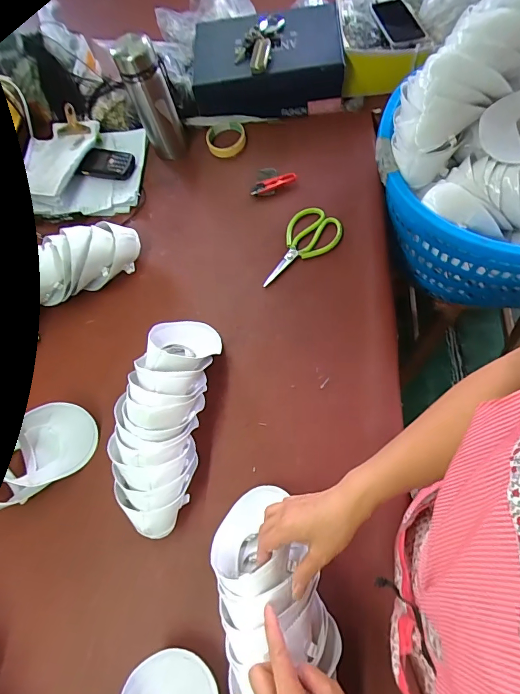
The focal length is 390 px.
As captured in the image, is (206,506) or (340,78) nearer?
(206,506)

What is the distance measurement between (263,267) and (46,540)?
587mm

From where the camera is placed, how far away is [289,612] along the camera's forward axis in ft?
1.467

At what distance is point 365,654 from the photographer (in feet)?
1.704

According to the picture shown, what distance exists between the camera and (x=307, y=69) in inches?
31.13

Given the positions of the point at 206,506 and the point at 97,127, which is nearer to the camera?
the point at 206,506

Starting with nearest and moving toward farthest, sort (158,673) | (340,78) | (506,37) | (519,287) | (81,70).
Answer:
(158,673)
(506,37)
(519,287)
(340,78)
(81,70)

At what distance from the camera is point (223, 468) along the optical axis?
0.628 metres

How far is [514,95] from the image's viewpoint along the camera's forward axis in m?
0.599

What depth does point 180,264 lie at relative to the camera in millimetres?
778

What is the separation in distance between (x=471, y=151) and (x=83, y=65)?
88.9 centimetres

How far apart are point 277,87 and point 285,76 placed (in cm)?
2.9

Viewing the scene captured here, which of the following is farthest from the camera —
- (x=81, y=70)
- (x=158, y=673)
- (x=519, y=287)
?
(x=81, y=70)

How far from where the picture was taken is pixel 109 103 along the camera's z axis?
93.4cm

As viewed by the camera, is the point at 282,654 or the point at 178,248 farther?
the point at 178,248

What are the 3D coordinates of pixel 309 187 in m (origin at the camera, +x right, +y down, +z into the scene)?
(0.098, -0.317, 0.777)

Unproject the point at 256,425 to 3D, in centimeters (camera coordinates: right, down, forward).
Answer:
(-0.6, 13.0, 64.9)

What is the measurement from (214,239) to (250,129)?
0.298 metres

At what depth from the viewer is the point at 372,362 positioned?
67.2 cm

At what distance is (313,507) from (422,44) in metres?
0.874

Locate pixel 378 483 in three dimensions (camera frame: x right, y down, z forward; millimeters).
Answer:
(128, 148, 426)

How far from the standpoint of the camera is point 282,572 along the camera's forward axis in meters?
0.476

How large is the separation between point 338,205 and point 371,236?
88 mm
